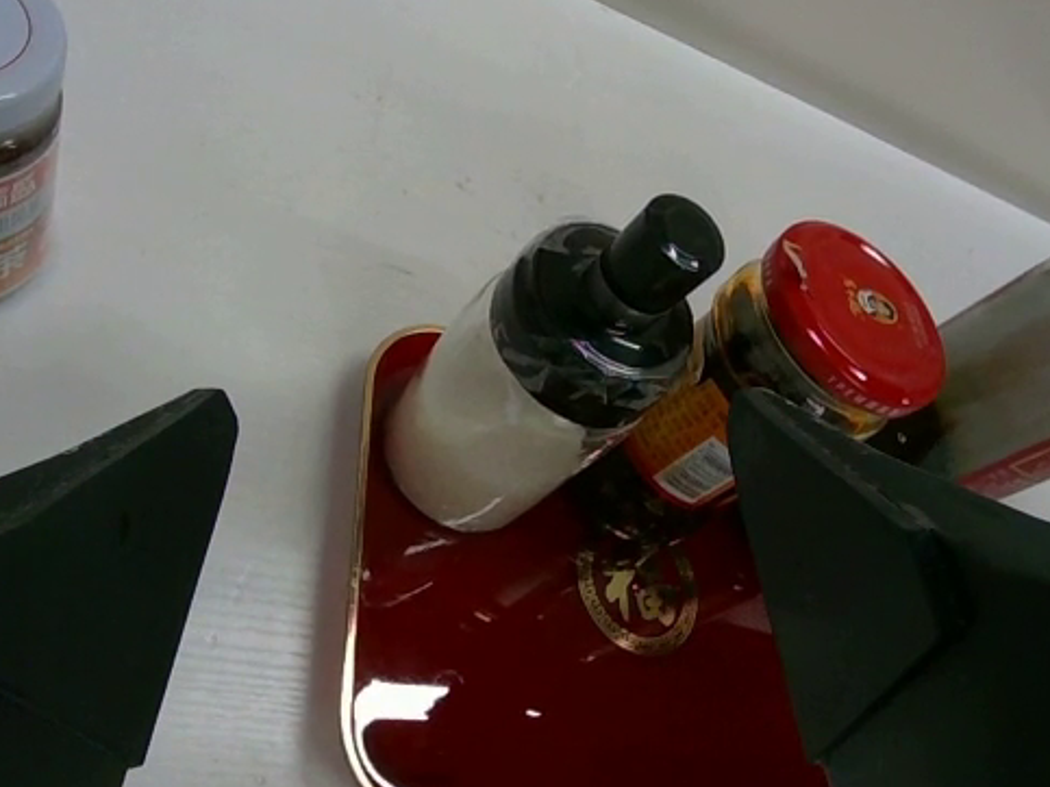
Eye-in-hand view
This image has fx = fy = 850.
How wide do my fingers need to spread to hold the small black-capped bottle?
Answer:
5.7 cm
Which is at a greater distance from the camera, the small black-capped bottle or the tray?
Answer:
the tray
